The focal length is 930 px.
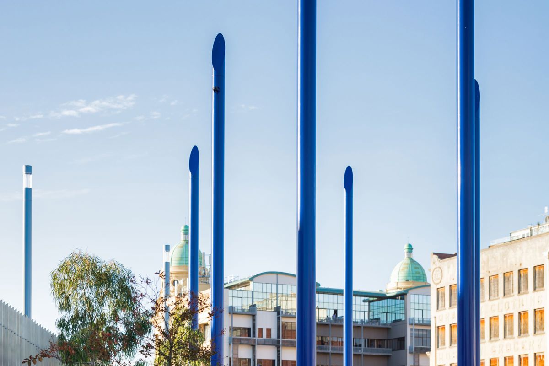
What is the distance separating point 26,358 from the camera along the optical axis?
2455cm

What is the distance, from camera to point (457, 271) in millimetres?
22047

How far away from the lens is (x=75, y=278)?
31.1 meters

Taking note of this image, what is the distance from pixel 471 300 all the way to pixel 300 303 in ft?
14.4

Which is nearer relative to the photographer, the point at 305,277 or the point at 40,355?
the point at 305,277

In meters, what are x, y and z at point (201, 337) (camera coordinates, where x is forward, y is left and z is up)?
(31.53, 2.45, -5.23)

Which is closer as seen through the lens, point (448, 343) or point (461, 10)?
point (461, 10)

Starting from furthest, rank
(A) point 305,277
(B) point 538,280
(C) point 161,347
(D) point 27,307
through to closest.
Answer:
1. (B) point 538,280
2. (D) point 27,307
3. (C) point 161,347
4. (A) point 305,277

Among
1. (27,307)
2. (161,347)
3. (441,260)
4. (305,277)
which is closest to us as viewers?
(305,277)

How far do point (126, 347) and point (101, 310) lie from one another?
7.02 metres

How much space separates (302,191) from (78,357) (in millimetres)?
12237

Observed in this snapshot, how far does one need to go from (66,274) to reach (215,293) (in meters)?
6.66

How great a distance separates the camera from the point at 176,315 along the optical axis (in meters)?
24.8

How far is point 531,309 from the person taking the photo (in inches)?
2640

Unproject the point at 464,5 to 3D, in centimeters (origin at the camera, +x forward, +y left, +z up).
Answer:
(2281, -464, 433)

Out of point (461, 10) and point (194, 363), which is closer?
point (461, 10)

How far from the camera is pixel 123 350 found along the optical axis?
26.1m

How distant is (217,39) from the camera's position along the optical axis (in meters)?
27.7

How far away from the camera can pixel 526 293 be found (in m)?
67.8

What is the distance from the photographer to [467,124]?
2266 centimetres

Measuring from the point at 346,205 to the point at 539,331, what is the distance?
110 ft

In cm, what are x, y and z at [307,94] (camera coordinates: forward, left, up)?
(2120, -74, 201)

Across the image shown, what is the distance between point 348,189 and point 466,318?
17017 mm
